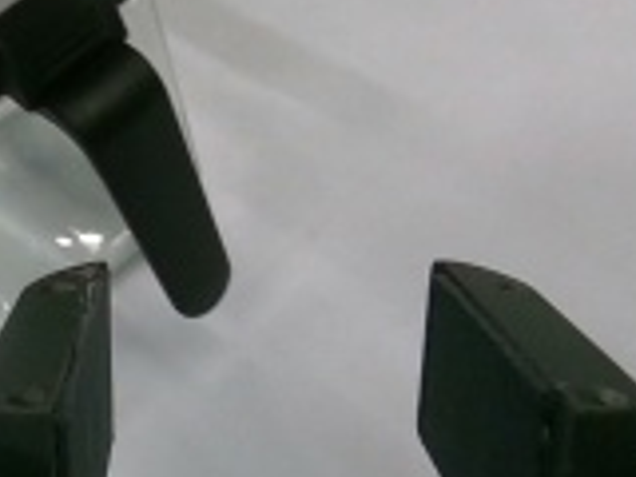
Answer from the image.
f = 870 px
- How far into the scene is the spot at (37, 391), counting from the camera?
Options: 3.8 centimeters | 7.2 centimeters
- 7.2 centimeters
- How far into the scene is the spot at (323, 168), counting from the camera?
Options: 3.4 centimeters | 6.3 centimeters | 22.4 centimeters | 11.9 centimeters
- 22.4 centimeters
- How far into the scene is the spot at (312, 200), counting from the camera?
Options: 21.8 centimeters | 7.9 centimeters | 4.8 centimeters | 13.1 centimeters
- 21.8 centimeters
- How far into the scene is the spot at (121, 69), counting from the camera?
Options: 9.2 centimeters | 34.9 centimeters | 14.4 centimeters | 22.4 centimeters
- 14.4 centimeters
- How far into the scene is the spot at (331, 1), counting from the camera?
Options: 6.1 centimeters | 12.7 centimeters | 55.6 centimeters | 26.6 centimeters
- 26.6 centimeters
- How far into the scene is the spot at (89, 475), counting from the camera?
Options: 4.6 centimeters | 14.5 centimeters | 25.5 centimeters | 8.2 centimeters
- 8.2 centimeters
